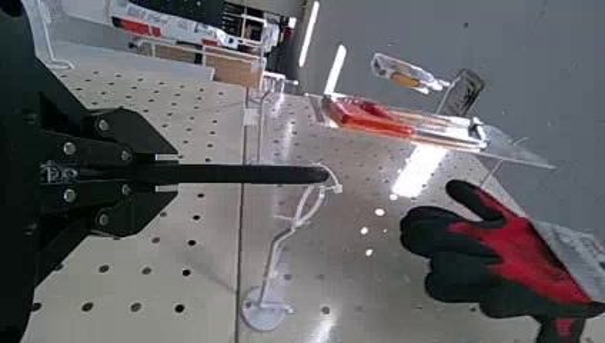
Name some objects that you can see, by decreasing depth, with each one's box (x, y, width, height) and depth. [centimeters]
- clear plastic package: [371, 53, 78, 41], 47.9 cm
- white metal hook: [36, 0, 38, 70], 39.1 cm
- clear plastic package: [308, 94, 246, 75], 36.9 cm
- white metal hook: [243, 163, 99, 167], 23.2 cm
- red and black glove: [401, 180, 204, 163], 19.9 cm

